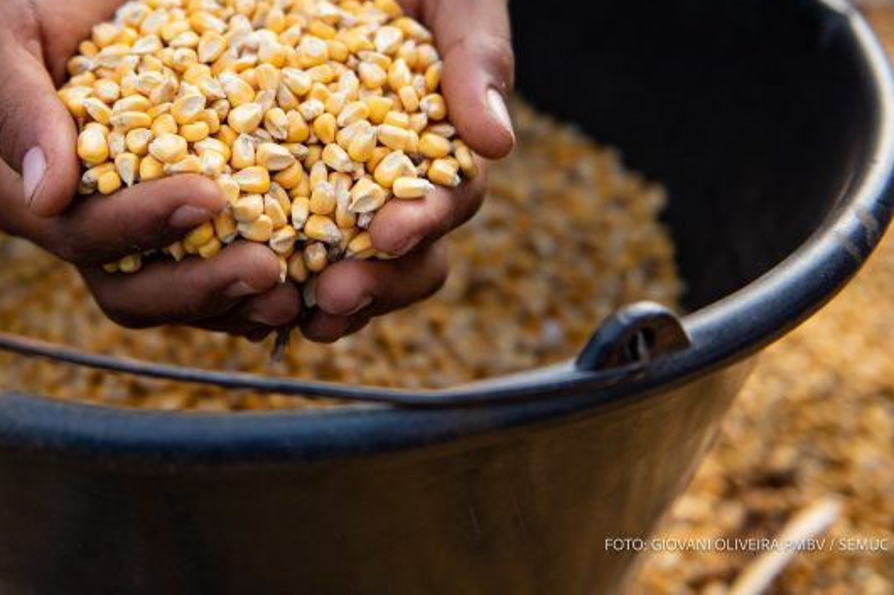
How much more remote from the camera is the surface at (778, 445) than the surface at (265, 174)? Tell me briefly.
179 millimeters more distance.

Relative to the camera, is the handful of corn farther off than the bucket rim?
yep

Give me the range from the camera to the surface at (775, 440). Tell me briefly.
Somewhere near 731 millimeters.

distance from camera to the surface at (29, 422)? Tell me briefly.
478 millimeters.

Measure how far the bucket rim seen at (324, 427) and the handful of corn seen at (265, 101) are from each other. Tell me briefly.
Straight line: 131 millimeters.

